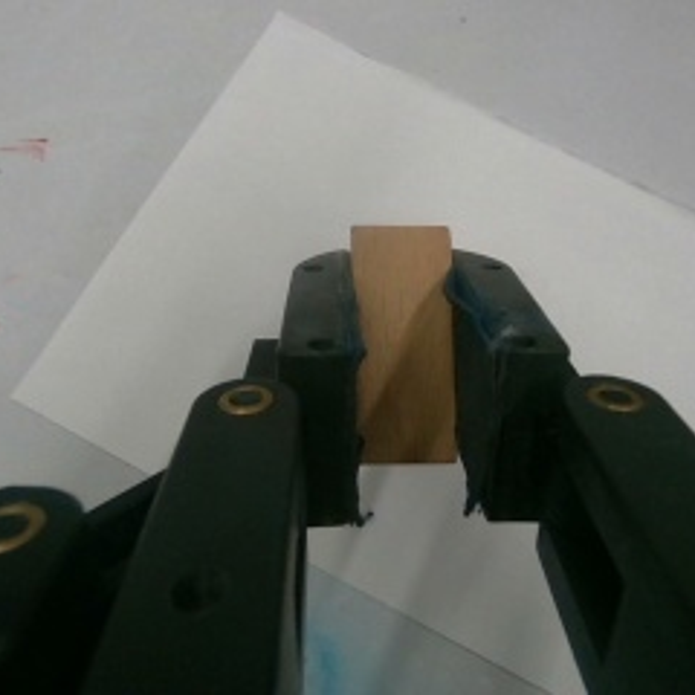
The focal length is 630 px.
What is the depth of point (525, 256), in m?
0.143
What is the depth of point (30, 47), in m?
0.153
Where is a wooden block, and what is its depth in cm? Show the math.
Pixel: (401, 253)
Edge pixels: (400, 226), (407, 460)
Size in pixels = sqrt((407 - 400)**2 + (460 - 226)**2) = 234 px
Real size ~ 3.9 cm
Depth = focal length * real size / size in pixels = 630 * 3.9 / 234 = 10.5 cm
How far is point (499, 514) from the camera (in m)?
0.088
